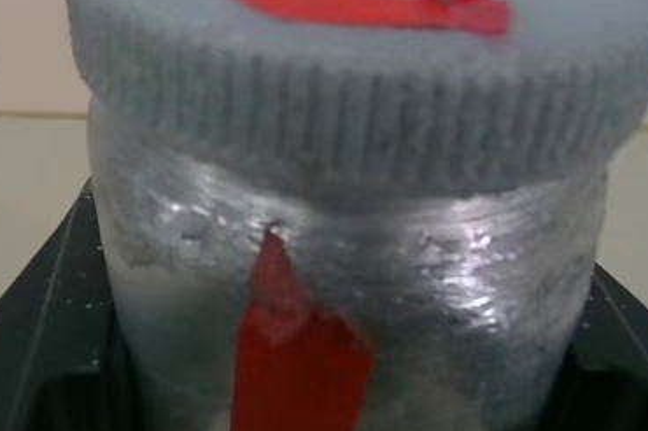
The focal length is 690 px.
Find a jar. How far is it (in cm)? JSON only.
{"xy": [414, 218], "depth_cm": 5.2}
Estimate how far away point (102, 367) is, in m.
0.059
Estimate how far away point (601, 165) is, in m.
0.054
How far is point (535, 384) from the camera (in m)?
0.060
